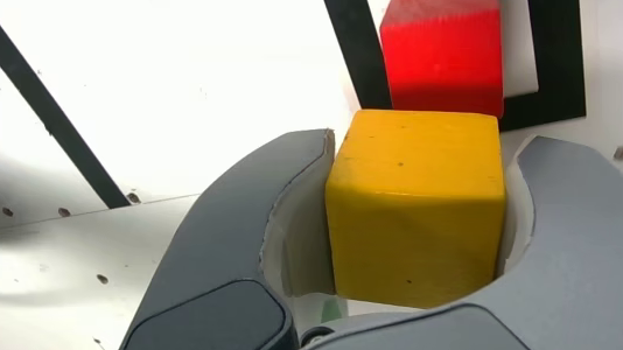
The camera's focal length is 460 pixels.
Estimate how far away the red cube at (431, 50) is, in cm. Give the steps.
Actual size: about 4.0 cm
Edge pixels: (383, 53), (501, 48)
Apparent size = sqrt((501 - 383)^2 + (53 - 48)^2) = 118 px
Depth = focal length * actual size / apparent size = 460 * 4.0 / 118 = 15.6 cm
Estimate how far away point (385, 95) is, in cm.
21.5
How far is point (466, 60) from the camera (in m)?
0.16
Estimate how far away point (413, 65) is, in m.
0.16
